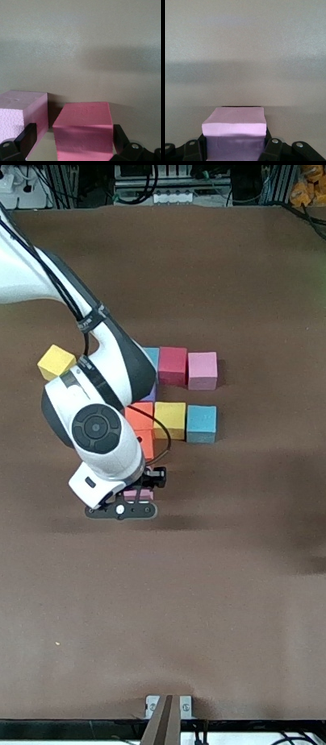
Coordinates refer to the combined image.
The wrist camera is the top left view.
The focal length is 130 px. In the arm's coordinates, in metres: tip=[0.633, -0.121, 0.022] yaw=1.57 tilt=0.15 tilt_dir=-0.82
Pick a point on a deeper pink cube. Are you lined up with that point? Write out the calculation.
Deeper pink cube: pixel (84, 127)
Where the gripper would land: (74, 131)
Gap right in the image ≈ 0.015 m
Gap up in the image ≈ 0.025 m
Image right, in the arm's axes = (cos(yaw), sin(yaw)) = (cos(1.57), sin(1.57)) = (0.001, 1.000)
Image up, in the arm's axes = (-sin(yaw), cos(yaw)) = (-1.000, 0.001)
Move = gap right · image right + gap up · image up = 0.015 · (0.001, 1.000) + 0.025 · (-1.000, 0.001) = (-0.025, 0.015) m
Goal = tip + move = (0.633, -0.121) + (-0.025, 0.015) = (0.608, -0.106) m
Length of the move = √((-0.025)² + 0.015²) = 0.029 m
Lined up (within 0.02 m)? 0.029 ≥ 0.02, so no
